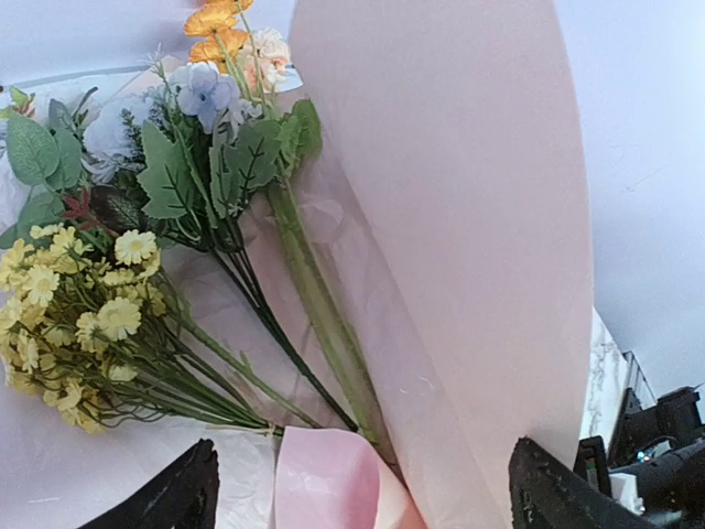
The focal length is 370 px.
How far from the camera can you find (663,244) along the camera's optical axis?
20.57 inches

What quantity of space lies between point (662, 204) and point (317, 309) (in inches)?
24.96

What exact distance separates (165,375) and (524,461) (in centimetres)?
18.5

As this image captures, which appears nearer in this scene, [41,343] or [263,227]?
[41,343]

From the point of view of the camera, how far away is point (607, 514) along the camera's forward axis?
0.166 feet

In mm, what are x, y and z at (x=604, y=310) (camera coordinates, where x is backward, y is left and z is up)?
(-635, -492, -77)

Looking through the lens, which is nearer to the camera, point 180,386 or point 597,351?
point 180,386

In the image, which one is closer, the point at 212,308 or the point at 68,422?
the point at 68,422

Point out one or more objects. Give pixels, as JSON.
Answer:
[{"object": "flowers", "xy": [166, 198]}]

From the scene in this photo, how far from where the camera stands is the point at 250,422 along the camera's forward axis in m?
0.211

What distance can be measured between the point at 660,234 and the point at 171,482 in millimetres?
756

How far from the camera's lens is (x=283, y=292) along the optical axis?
28.1 centimetres

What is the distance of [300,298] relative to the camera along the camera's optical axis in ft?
0.941

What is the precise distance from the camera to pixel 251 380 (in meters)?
0.235

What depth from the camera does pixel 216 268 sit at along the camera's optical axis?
262 mm

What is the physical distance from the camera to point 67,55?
0.877 feet

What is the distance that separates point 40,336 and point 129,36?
1.153ft

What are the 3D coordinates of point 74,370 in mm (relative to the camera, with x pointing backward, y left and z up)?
(-152, 150, -52)
